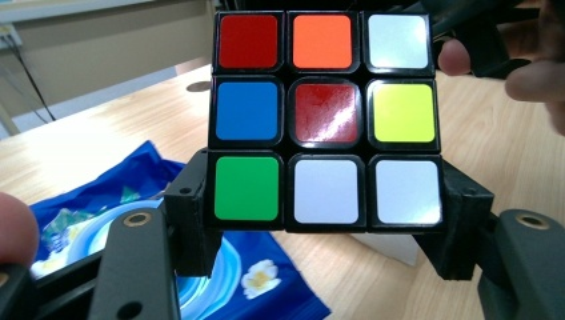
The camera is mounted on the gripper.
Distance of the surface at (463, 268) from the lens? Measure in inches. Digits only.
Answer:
3.1
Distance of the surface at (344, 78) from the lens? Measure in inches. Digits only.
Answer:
3.2
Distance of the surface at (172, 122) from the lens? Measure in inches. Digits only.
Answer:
15.0
